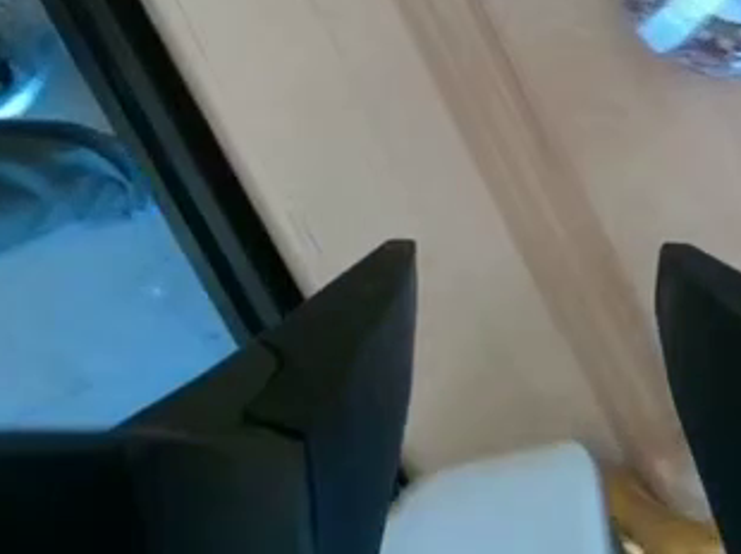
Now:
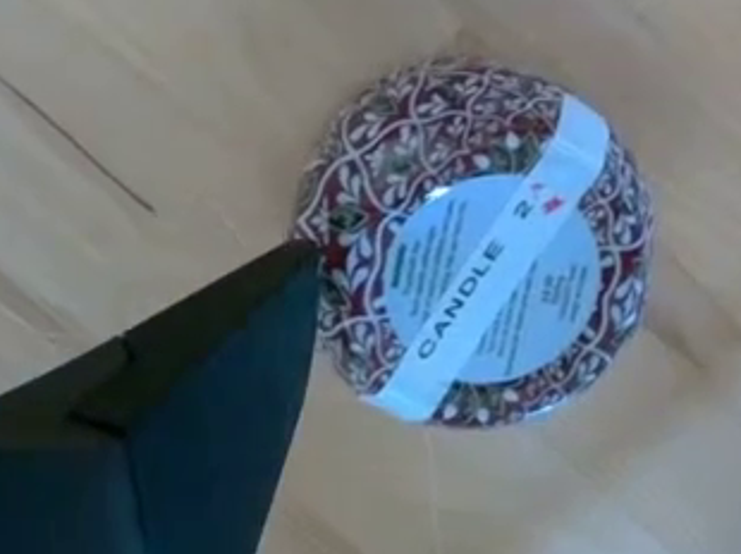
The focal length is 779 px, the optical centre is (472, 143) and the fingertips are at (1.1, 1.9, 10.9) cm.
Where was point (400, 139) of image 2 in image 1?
out of view
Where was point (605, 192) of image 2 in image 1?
out of view
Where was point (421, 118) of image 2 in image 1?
out of view
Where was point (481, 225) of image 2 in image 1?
out of view
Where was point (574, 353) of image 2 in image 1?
out of view
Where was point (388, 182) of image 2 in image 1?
out of view
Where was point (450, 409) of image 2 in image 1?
[705, 34]
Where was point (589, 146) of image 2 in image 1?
out of view
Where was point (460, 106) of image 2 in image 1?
out of view
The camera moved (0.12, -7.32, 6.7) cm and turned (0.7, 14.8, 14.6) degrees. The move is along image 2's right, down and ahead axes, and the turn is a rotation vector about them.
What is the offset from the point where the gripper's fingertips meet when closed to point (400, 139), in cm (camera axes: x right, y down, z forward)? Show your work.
In image 1: out of view, so can't triangulate
Depth ≈ 11.9 cm
Right of the camera = (x − centre x) × depth ÷ focal length = (400 − 472) × 11.9 ÷ 779 = -1.1 cm
Down from the camera = (y − centre y) × depth ÷ focal length = (139 − 143) × 11.9 ÷ 779 = -0.1 cm
Offset = (right, down, depth) − fingertips = (-1.1, -0.1, 11.9) − (1.1, 1.9, 10.9) = (-2.2, -2.0, 1.0) cm
If I closed now, would that point be between the fingertips? no
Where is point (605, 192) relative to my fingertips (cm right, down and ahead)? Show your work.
In image 1: out of view, so can't triangulate
Depth ≈ 12.1 cm
Right of the camera = (x − centre x) × depth ÷ focal length = (605 − 472) × 12.1 ÷ 779 = 2.1 cm
Down from the camera = (y − centre y) × depth ÷ focal length = (192 − 143) × 12.1 ÷ 779 = 0.8 cm
Offset = (right, down, depth) − fingertips = (2.1, 0.8, 12.1) − (1.1, 1.9, 10.9) = (1.0, -1.1, 1.2) cm
If I closed now, would that point be between the fingertips? maybe
